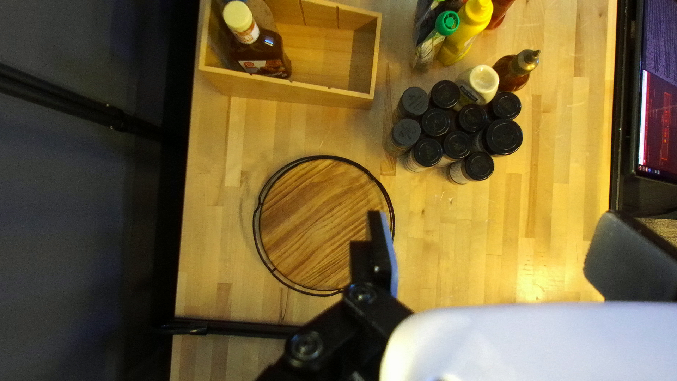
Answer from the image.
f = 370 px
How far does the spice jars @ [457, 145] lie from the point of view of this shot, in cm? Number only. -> 56.4
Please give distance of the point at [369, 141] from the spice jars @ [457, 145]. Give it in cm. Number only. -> 16.8
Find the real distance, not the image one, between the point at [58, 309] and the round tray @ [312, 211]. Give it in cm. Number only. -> 43.8
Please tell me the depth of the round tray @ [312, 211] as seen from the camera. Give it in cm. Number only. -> 64.7
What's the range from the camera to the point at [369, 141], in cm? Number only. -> 67.5
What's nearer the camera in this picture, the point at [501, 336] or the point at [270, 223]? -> point at [501, 336]
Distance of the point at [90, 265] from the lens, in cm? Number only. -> 66.0
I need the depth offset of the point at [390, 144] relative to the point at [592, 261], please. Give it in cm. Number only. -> 45.9
